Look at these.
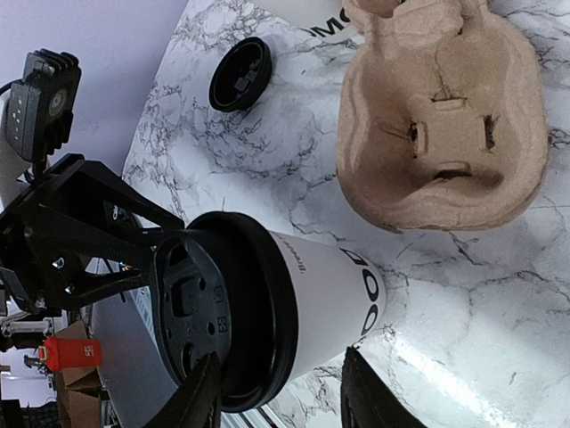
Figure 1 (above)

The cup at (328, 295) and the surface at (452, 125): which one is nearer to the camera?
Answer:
Of the cup at (328, 295) and the surface at (452, 125), nearest the camera position is the cup at (328, 295).
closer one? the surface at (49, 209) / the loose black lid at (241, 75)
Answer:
In this photo, of the surface at (49, 209) and the loose black lid at (241, 75), the one closer to the camera is the surface at (49, 209).
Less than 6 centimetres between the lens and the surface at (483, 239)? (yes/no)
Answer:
No
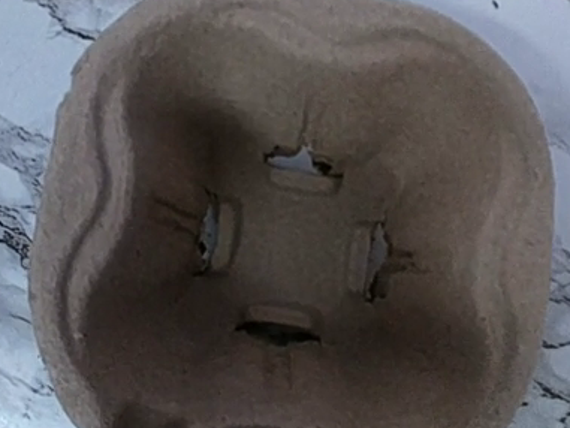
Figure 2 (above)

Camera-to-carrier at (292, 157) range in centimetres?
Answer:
Looking through the camera, the carrier at (292, 157) is about 13.6 centimetres away.
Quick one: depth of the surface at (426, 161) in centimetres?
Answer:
The photo places the surface at (426, 161) at a depth of 11.9 centimetres.
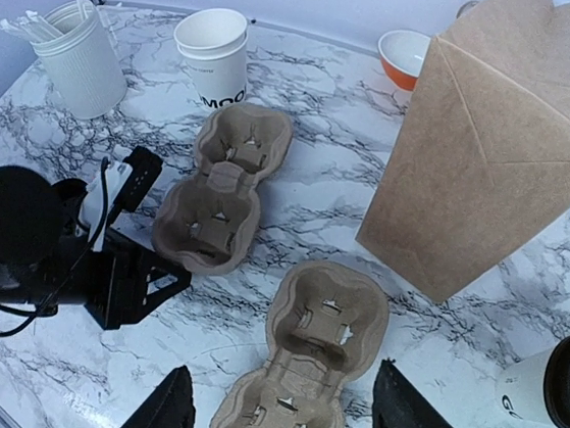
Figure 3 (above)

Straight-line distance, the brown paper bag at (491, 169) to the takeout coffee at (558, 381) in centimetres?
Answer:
The takeout coffee at (558, 381) lies at a distance from the brown paper bag at (491, 169) of about 19.0 centimetres.
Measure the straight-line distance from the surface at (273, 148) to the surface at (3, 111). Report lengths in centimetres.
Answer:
A string stretched from the surface at (273, 148) to the surface at (3, 111) would measure 54.4 centimetres.
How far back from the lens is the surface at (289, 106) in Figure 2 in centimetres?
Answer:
Relative to the camera, the surface at (289, 106) in Figure 2 sits at a depth of 11.8 centimetres.
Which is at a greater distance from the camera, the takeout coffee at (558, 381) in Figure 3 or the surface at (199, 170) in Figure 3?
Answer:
Between the takeout coffee at (558, 381) in Figure 3 and the surface at (199, 170) in Figure 3, the one lying at greater depth is the surface at (199, 170) in Figure 3.
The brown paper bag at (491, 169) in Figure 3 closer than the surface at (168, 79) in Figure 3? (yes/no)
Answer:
Yes
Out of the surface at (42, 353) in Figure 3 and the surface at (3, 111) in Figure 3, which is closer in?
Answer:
Out of the surface at (42, 353) in Figure 3 and the surface at (3, 111) in Figure 3, closest to the camera is the surface at (42, 353) in Figure 3.
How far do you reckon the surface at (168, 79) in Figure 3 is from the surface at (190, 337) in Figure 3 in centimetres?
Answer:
The surface at (168, 79) in Figure 3 and the surface at (190, 337) in Figure 3 sit about 39.0 centimetres from each other.
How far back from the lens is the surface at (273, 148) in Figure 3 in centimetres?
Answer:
The depth of the surface at (273, 148) in Figure 3 is 39.4 centimetres.
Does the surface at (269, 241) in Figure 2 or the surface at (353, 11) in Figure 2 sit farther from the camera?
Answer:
For the surface at (269, 241) in Figure 2 versus the surface at (353, 11) in Figure 2, the deeper object is the surface at (269, 241) in Figure 2.
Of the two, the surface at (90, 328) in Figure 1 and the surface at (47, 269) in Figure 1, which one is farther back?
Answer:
Of the surface at (90, 328) in Figure 1 and the surface at (47, 269) in Figure 1, the camera is farther from the surface at (90, 328) in Figure 1.
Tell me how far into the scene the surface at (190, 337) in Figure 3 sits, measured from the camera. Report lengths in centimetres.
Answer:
The depth of the surface at (190, 337) in Figure 3 is 33.6 centimetres.
